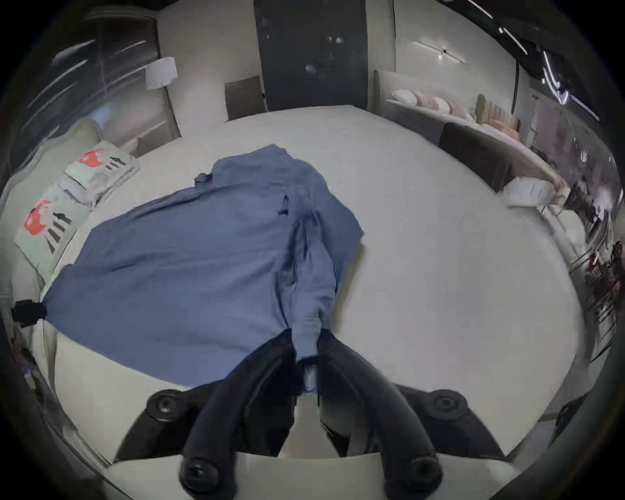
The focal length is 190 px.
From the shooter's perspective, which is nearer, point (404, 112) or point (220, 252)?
point (220, 252)

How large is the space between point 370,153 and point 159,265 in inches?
16.99

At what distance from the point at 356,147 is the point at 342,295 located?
0.370 m

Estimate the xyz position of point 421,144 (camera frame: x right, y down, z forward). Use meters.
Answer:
(0.324, -0.319, 0.431)

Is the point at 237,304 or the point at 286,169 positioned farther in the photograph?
the point at 286,169

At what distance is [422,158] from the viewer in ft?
1.159

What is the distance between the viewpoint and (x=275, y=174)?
11.30 inches

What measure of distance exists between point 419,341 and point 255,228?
19.3cm

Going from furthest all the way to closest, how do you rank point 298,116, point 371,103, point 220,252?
point 371,103, point 298,116, point 220,252

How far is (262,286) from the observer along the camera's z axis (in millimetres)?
150

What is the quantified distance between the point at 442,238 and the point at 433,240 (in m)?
0.017

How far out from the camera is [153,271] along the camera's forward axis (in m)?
0.166

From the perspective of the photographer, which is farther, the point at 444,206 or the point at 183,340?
the point at 444,206

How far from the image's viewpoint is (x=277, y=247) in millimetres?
173

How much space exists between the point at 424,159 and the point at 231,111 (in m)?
1.899

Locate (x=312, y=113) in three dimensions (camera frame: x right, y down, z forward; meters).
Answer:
(-0.002, -0.684, 0.758)

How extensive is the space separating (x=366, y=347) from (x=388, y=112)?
2772 millimetres

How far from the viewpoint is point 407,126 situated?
1605mm

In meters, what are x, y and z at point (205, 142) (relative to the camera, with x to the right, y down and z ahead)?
(-0.441, -0.448, 0.594)

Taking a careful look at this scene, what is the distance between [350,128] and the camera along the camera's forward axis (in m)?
0.514

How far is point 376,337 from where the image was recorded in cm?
13.2

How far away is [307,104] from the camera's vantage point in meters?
2.077

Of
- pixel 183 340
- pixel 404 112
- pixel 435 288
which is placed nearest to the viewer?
pixel 183 340
